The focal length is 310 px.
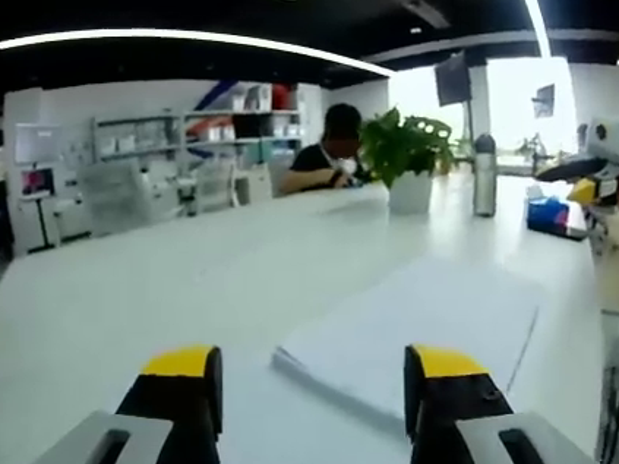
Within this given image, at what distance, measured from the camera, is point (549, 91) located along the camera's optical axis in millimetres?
2212

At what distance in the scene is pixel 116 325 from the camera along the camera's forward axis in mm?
369

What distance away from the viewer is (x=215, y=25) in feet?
10.945

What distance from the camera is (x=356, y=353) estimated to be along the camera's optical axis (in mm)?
288

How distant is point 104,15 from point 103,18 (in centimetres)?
6.5

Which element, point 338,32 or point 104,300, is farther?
point 338,32

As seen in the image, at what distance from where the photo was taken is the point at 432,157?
2.782ft

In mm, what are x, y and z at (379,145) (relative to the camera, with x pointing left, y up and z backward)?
(-206, 252, -870)

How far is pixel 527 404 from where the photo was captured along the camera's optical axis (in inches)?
7.41

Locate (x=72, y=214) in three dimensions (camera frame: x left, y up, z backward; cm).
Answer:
(211.7, 13.2, -217.3)

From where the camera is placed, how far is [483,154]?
765 mm

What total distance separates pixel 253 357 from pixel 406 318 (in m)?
0.186

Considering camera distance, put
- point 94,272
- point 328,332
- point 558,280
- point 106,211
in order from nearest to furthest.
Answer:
point 328,332, point 558,280, point 94,272, point 106,211

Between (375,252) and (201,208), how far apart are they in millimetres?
2661

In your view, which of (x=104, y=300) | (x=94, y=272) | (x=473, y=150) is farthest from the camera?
(x=473, y=150)

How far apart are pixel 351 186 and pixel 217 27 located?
342.4 centimetres

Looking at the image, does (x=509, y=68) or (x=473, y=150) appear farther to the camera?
(x=509, y=68)

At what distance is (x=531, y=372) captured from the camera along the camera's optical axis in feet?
0.734

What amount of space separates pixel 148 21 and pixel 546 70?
238.81 inches

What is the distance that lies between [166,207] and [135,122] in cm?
273.8

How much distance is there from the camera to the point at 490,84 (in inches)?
170.17

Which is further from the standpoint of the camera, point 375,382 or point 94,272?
point 94,272

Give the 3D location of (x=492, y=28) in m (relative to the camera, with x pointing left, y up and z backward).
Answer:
(-3.056, 3.340, -3.649)
